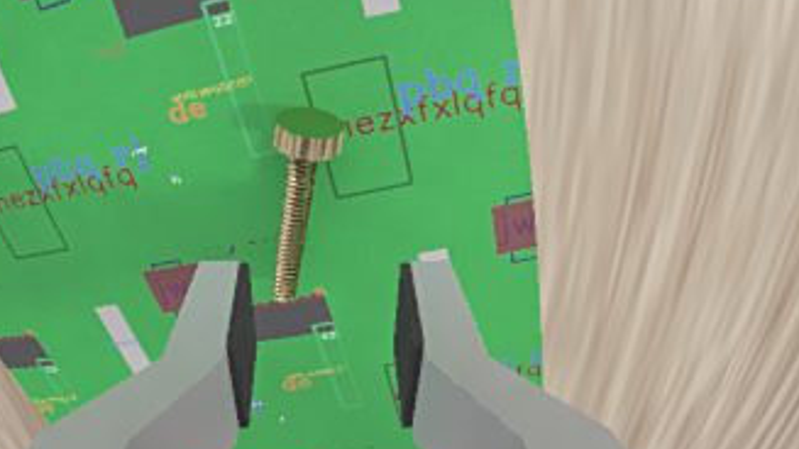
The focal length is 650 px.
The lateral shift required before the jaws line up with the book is 2.9 cm left.
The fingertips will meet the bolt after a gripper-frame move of 0.3 cm left, 2.1 cm up and 1.5 cm forward.
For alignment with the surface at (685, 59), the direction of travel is right.
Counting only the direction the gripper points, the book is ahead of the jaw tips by 2.7 cm.
